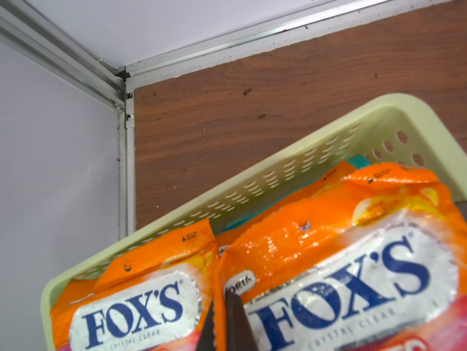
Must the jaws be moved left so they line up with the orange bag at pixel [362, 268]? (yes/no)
No
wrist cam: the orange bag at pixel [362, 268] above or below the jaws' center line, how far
2.0 cm up
